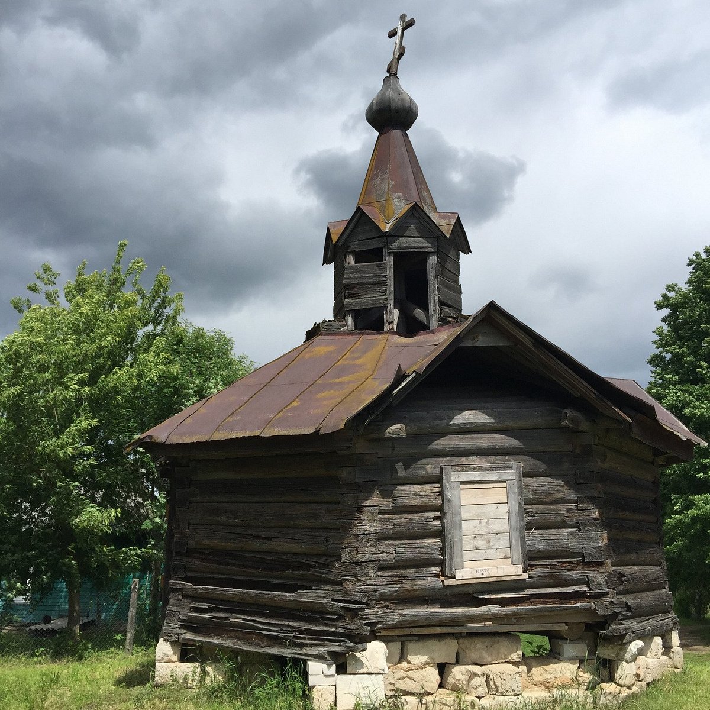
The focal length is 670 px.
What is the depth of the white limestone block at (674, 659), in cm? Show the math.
Opposite edges: (675, 646), (675, 669)
Actual size ≈ 33.6 cm
Size in the image = 669 - 646 = 23 px
Depth = focal length × actual size / size in the image = 670 × 33.6 / 23 = 978.8 cm
